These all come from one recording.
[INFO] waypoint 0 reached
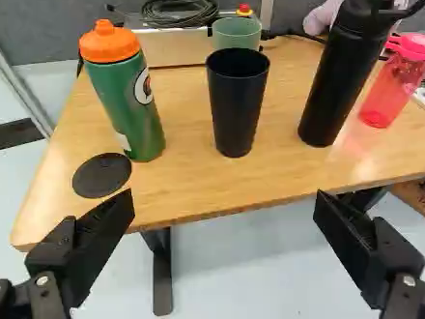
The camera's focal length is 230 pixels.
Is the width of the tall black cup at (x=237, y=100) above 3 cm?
yep
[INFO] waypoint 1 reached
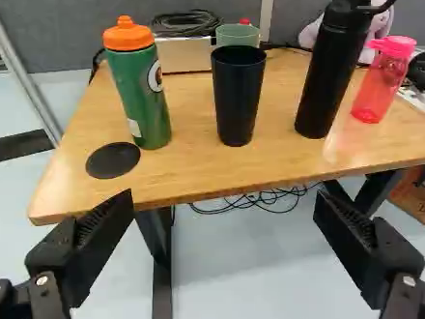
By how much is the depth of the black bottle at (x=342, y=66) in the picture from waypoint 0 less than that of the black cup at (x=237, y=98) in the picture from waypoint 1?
5.3 cm
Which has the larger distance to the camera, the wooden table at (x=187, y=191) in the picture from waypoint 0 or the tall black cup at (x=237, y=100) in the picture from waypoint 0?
the wooden table
